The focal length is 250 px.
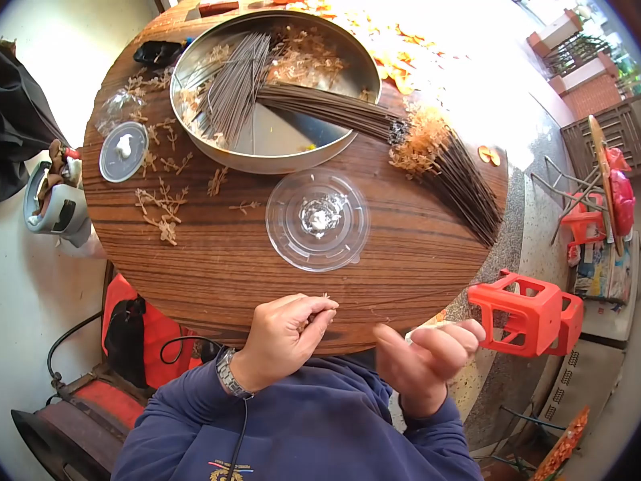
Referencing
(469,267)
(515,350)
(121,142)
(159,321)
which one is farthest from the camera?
(515,350)

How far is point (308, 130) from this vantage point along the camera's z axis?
1.101ft

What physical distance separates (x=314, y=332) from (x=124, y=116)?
452 mm

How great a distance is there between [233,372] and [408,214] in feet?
1.08

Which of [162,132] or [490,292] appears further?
[490,292]

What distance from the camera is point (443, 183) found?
356mm

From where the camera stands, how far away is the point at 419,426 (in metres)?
0.31

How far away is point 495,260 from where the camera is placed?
3.860 feet

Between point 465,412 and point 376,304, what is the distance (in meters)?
1.58

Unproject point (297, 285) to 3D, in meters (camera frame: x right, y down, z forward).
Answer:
(-0.031, 0.061, 0.324)

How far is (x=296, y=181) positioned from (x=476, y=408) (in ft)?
6.04

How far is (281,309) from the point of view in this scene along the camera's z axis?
0.837 ft

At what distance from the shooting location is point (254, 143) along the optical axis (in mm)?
315

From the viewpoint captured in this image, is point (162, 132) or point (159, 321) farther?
point (159, 321)

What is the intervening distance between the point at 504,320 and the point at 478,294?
0.43 m

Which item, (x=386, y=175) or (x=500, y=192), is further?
(x=500, y=192)

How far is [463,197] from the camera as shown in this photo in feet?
1.19

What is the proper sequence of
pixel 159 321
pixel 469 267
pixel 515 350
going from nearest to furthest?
pixel 469 267, pixel 159 321, pixel 515 350

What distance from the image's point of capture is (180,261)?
295mm

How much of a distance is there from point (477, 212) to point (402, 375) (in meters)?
0.33

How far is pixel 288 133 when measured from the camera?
324mm

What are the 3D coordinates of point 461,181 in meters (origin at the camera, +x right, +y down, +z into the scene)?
(0.236, -0.100, 0.351)

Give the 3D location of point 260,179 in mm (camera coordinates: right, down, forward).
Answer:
(-79, -82, 313)
